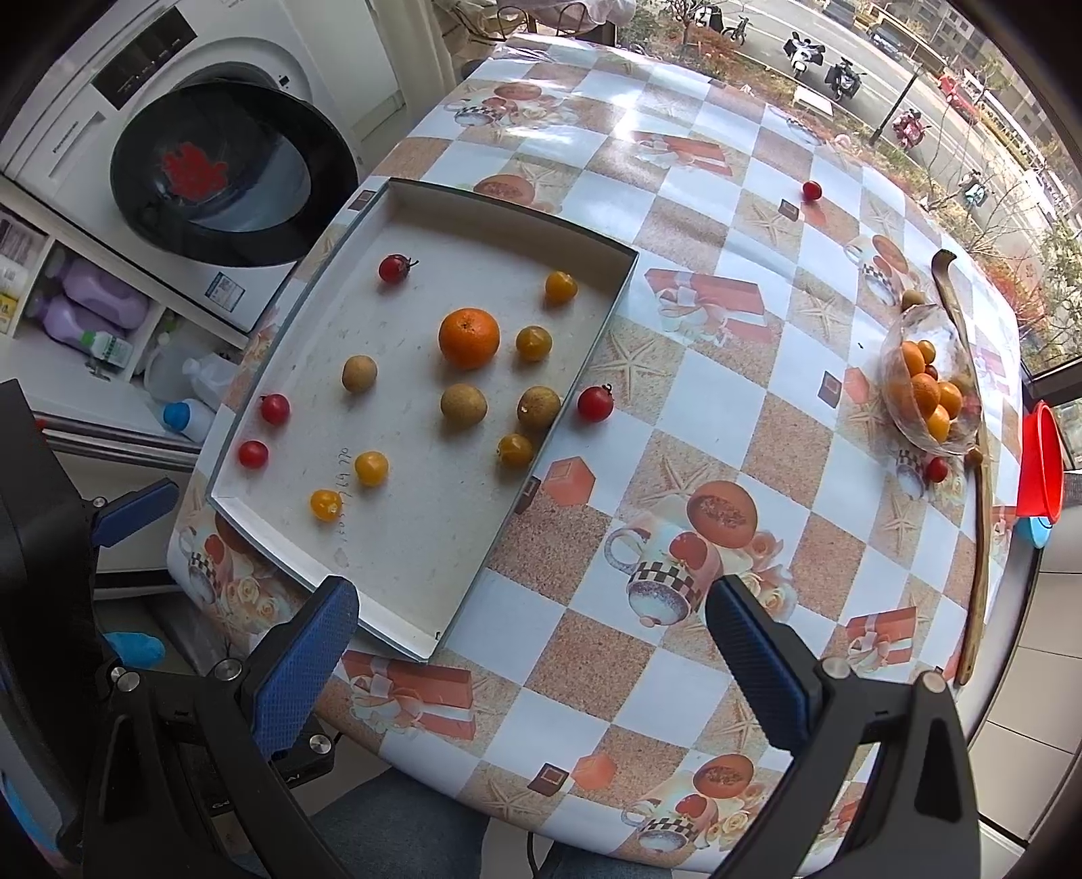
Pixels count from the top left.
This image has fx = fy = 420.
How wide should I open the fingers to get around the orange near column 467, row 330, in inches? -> 1.5in
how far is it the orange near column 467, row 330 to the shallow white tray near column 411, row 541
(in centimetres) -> 13.8cm
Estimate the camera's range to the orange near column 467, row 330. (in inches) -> 9.5in
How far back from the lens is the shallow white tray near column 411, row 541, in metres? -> 0.258m
